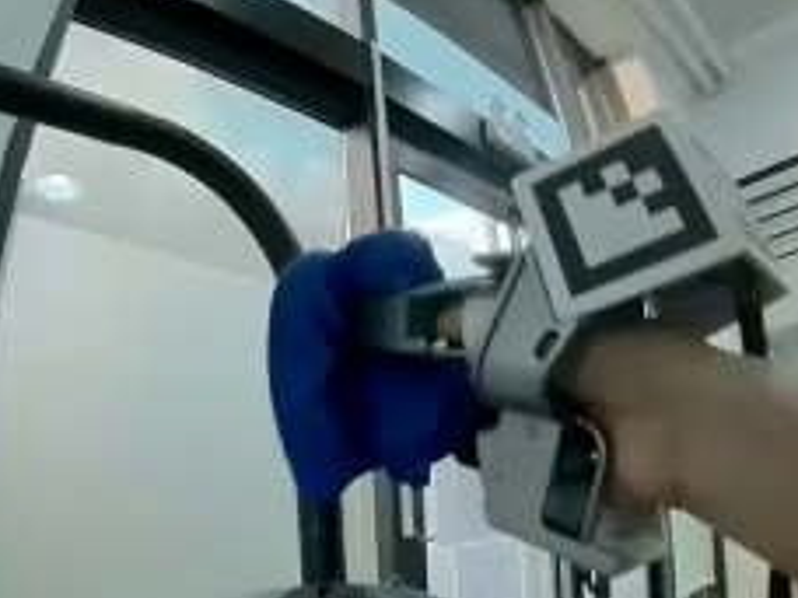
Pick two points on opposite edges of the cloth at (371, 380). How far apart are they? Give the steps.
True size ≈ 12.1 cm
Edge pixels: (329, 253), (406, 485)
Size in pixels = √((406 - 329)² + (485 - 253)²) = 244 px
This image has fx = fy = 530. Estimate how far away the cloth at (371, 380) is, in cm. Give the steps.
Depth = focal length · true size / size in pixels = 530 · 12.1 / 244 = 26.3 cm
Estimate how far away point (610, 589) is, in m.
1.71
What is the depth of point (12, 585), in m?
0.75
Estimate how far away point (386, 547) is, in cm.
116.1
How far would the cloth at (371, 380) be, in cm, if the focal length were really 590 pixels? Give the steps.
Depth = focal length · true size / size in pixels = 590 · 12.1 / 244 = 29.3 cm
